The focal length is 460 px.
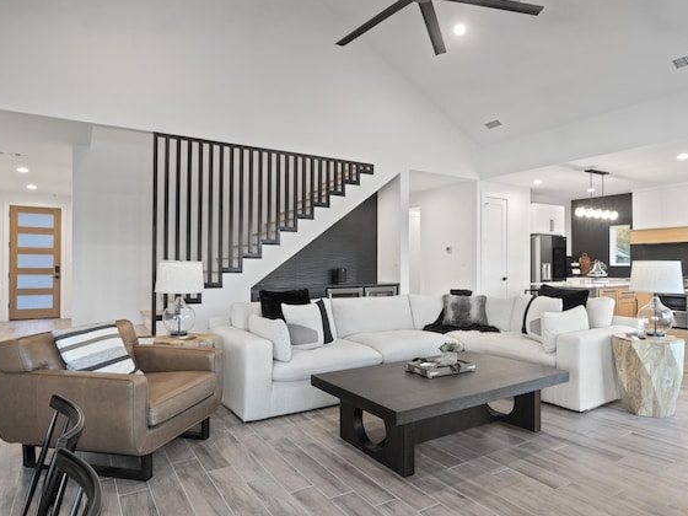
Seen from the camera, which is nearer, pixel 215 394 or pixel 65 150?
pixel 215 394

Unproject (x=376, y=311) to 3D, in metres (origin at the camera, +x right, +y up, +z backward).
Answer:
(0.35, -0.57, -4.85)

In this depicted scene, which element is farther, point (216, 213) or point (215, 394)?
point (216, 213)

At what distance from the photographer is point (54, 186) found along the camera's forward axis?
830 cm

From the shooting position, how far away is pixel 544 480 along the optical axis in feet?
7.96

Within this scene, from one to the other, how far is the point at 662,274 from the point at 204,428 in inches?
145

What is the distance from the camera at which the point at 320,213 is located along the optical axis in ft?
19.9

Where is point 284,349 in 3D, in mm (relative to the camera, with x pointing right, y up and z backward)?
(-462, -715, -3580)

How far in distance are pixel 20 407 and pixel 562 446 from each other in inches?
126

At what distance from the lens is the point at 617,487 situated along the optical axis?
2341mm

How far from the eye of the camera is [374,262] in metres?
7.35

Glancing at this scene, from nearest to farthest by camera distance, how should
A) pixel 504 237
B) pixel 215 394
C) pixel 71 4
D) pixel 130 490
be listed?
pixel 130 490 < pixel 215 394 < pixel 71 4 < pixel 504 237

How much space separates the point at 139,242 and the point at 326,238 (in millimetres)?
2612

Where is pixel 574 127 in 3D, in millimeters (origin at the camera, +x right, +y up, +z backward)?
(3164, 1796, -6118)

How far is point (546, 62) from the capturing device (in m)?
5.37

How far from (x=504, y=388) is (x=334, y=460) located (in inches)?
44.2

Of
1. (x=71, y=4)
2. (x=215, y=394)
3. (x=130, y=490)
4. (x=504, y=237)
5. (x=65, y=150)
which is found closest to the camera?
(x=130, y=490)

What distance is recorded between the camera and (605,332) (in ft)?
12.4

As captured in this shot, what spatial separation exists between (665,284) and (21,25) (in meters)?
6.13

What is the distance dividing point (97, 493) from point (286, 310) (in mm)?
3313

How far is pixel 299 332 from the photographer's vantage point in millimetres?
3967

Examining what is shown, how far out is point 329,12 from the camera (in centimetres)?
615

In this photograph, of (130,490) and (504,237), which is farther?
(504,237)
